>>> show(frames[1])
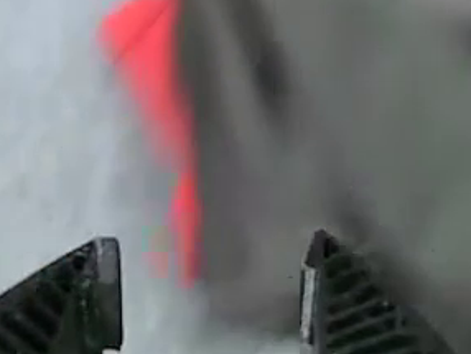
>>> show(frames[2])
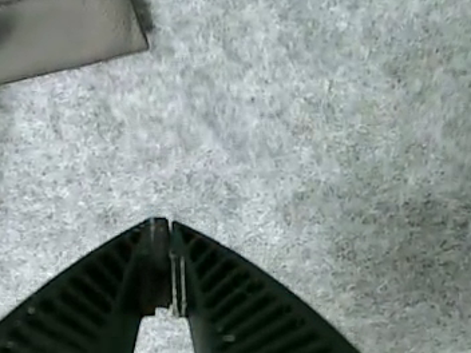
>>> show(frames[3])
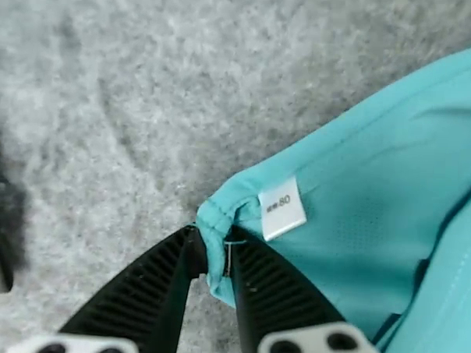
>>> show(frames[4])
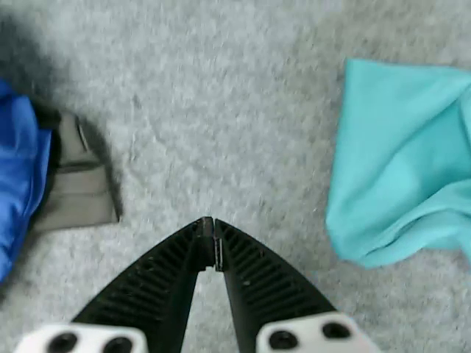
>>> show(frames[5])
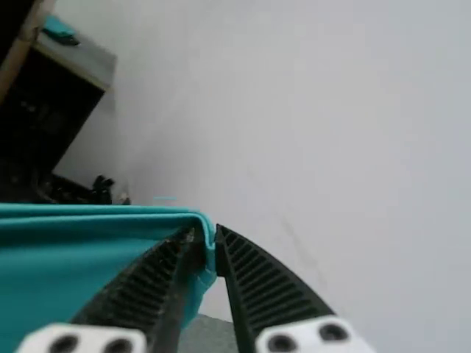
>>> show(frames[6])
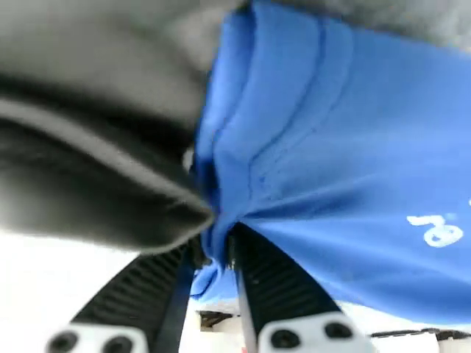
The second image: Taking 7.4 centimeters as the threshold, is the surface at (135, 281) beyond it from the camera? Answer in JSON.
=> {"estimate": true}
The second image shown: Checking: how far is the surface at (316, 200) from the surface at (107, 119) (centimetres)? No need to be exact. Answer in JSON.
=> {"estimate_cm": 8}
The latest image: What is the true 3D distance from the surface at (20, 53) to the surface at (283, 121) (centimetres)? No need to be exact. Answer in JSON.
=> {"estimate_cm": 6}
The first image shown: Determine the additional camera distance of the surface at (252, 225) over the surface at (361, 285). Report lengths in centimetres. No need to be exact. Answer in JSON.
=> {"estimate_cm": 16}
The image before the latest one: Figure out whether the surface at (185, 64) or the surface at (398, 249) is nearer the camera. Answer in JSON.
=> {"estimate": "surface at (398, 249)"}
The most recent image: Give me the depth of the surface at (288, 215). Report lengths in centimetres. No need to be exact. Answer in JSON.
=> {"estimate_cm": 12}
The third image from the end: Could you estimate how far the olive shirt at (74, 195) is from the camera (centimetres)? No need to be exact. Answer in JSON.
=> {"estimate_cm": 22}
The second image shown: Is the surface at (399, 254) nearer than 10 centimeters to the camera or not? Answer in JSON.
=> {"estimate": false}
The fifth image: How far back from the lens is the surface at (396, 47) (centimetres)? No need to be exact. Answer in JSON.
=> {"estimate_cm": 62}
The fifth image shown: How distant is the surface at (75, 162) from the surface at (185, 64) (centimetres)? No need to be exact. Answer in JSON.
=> {"estimate_cm": 68}
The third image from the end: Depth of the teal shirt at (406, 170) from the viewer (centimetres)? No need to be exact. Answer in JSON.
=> {"estimate_cm": 23}
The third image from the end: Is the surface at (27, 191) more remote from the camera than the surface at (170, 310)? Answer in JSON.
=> {"estimate": true}
